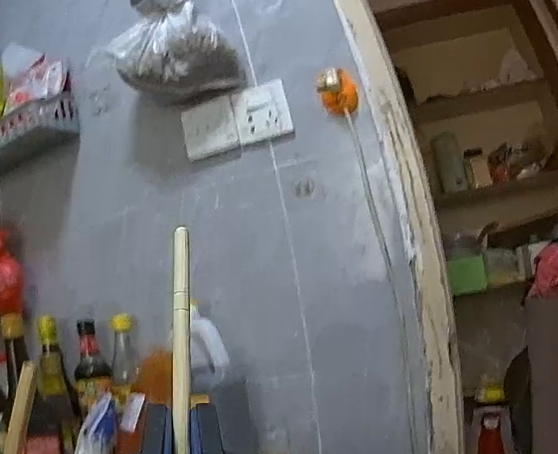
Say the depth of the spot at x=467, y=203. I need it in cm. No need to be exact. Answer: 185 cm
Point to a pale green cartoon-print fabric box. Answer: I can't find the pale green cartoon-print fabric box in this picture.
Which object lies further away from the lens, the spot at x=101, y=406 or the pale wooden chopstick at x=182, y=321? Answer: the spot at x=101, y=406
